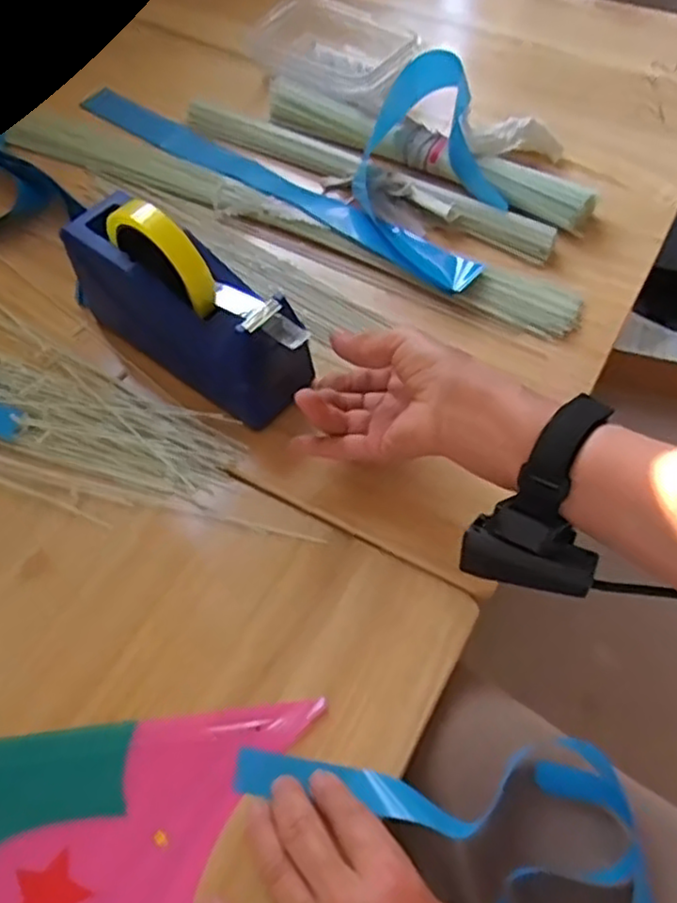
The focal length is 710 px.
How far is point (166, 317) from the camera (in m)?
0.511
